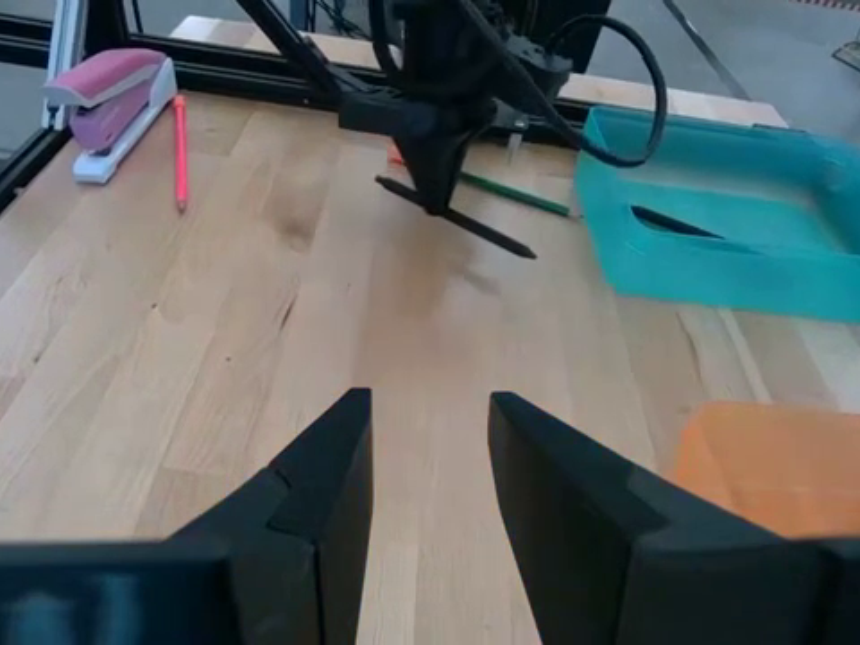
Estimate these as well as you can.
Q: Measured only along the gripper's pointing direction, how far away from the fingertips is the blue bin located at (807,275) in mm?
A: Approximately 312 millimeters.
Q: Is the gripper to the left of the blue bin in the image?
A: Yes.
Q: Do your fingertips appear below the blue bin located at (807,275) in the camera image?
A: Yes.
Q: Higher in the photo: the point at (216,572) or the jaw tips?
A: The jaw tips.
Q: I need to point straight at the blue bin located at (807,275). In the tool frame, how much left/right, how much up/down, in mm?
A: Right by 294 millimeters, down by 62 millimeters.
